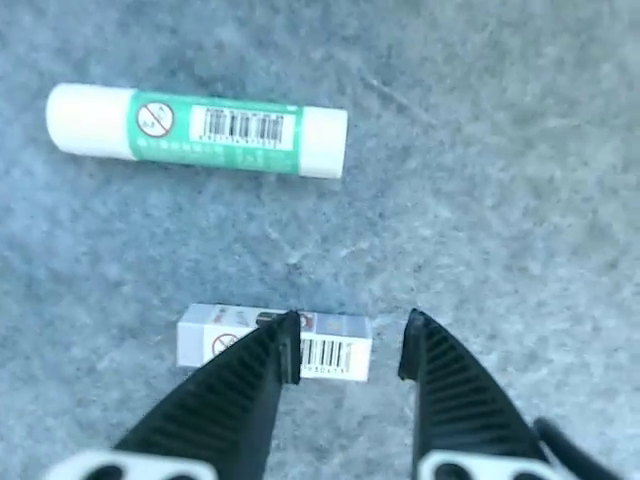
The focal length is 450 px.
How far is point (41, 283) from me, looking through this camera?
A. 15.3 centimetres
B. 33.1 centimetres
A. 15.3 centimetres
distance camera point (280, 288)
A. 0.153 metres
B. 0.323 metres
A. 0.153 metres
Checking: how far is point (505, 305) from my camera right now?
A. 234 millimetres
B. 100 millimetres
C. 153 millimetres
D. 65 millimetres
C. 153 millimetres
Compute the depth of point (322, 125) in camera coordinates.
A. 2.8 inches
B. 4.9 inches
B. 4.9 inches
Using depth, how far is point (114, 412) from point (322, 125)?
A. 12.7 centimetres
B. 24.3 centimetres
A. 12.7 centimetres
